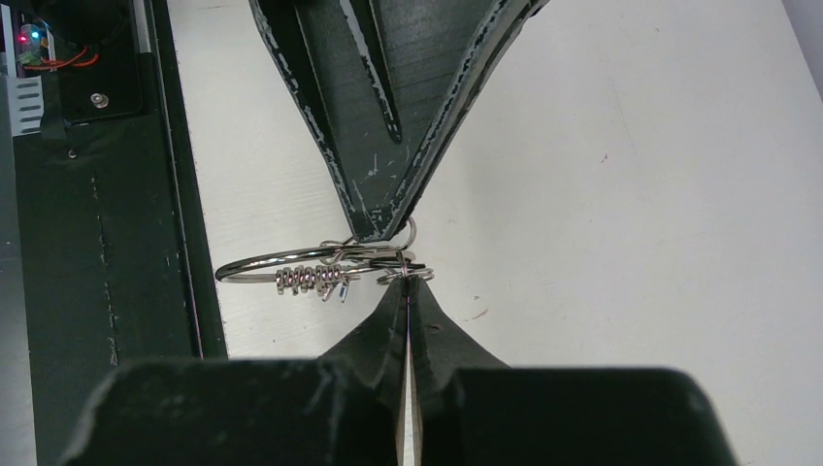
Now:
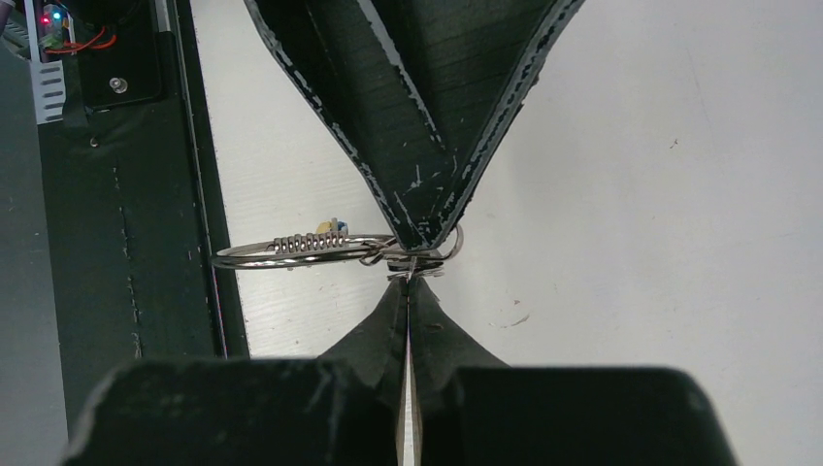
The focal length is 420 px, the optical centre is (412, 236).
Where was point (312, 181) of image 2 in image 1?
[288, 190]
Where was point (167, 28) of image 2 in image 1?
[147, 50]
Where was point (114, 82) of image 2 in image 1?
[95, 97]
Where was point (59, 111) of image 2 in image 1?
[37, 124]
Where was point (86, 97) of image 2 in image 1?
[65, 111]
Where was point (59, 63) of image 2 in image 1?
[38, 79]
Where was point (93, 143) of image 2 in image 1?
[71, 154]
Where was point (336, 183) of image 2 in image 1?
[310, 192]
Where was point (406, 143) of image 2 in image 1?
moved
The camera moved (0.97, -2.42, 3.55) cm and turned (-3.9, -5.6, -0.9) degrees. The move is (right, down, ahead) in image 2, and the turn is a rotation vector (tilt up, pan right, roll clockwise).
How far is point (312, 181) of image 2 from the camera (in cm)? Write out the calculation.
Match in image 1: (288, 190)
Lens distortion: small
With the camera's turn undone = (288, 190) rotated by (3.9, 5.6, 0.9) degrees = (331, 161)
Parallax in y = 161 - 181 = -20 px
Pixels from centre = 161 - 236 = -75 px
Depth = (focal length * move down - pixels from centre * move ahead) / parallax = (420 * (-2.42) - (-75) * 3.55) / (-20) = (-1016.4 - (-266.25)) / (-20) = -750.15 / (-20) = 37.5 cm
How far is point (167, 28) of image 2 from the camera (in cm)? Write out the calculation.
Match in image 1: (147, 50)
Lens distortion: small
With the camera's turn undone = (147, 50) rotated by (3.9, 5.6, 0.9) degrees = (197, 22)
Parallax in x = 197 - 167 = 30 px
Pixels from centre = 197 - 412 = -215 px
Depth = (focal length * move right - pixels from centre * move ahead) / parallax = (420 * 0.97 - (-215) * 3.55) / 30 = (407.4 - (-763.25)) / 30 = 1170.65 / 30 = 39.0 cm
